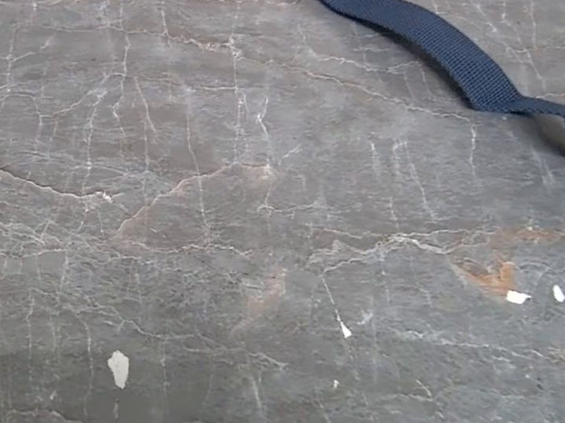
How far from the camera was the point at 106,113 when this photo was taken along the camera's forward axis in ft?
0.645

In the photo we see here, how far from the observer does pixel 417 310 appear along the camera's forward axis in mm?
183

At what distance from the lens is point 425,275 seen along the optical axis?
0.191 m

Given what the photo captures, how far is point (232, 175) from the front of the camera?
0.637 ft

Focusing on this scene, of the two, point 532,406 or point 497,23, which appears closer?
point 532,406

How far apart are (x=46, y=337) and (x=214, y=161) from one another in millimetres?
85

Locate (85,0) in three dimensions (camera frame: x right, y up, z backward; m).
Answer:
(-0.086, 0.086, -0.226)

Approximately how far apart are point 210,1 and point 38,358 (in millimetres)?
162

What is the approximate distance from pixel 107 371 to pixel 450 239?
12.3 cm

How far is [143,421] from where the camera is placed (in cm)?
14.4

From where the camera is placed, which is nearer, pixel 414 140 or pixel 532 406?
pixel 532 406

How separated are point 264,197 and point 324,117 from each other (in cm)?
4.3

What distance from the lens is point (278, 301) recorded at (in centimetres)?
17.4

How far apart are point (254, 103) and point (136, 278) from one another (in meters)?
0.084

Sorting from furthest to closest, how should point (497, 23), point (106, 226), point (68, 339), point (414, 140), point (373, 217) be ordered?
point (497, 23), point (414, 140), point (373, 217), point (106, 226), point (68, 339)

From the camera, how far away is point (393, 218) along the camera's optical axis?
20.0 centimetres

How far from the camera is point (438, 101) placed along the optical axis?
233 mm

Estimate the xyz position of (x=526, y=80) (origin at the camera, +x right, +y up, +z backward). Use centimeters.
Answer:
(9.2, 4.7, -24.9)

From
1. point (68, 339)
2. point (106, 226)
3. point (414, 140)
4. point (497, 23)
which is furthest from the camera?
point (497, 23)

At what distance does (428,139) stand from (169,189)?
0.100m

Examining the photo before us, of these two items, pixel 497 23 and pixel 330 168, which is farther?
pixel 497 23

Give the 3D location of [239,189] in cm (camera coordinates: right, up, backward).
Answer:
(-1.6, 0.7, -19.2)

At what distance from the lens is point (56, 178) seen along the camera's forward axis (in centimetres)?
17.8
